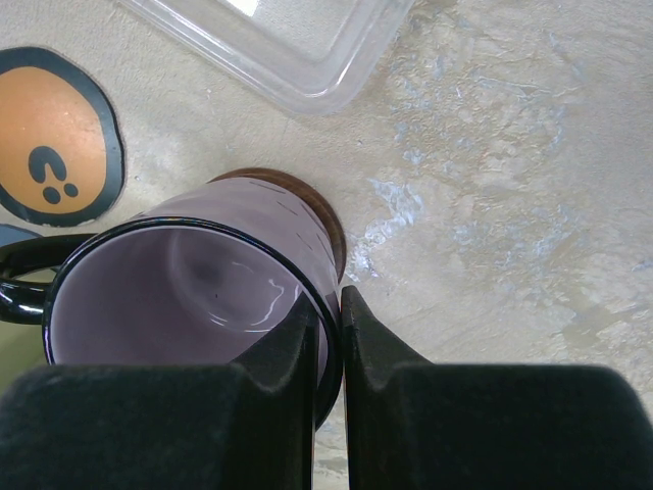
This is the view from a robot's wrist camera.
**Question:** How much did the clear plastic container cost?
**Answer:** I can't tell its price from a photo.

**Question:** Say the depth of the spot at x=363, y=32. (Unit: cm)
**Answer:** 17.2 centimetres

**Question:** Does the dark brown coaster at x=324, y=213 appear closer to the camera than the spot at x=427, y=54 in this picture?
**Answer:** No

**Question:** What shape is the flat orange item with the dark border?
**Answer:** Roughly round

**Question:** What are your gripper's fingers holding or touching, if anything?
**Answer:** The rim of the mauve mug

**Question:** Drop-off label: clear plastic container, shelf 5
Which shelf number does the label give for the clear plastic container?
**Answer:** Shelf 5

**Question:** Estimate the distance from the camera to the mauve-grey cup at x=195, y=296. (Unit: cm)
**Answer:** 18.3 centimetres

